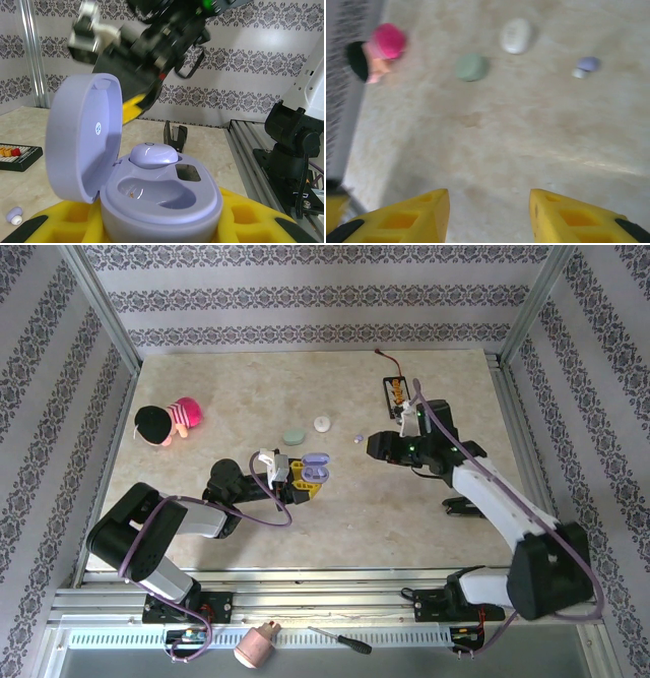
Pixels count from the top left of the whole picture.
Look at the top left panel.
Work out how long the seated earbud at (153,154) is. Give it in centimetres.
2.0

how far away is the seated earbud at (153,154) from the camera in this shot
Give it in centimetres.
8.1

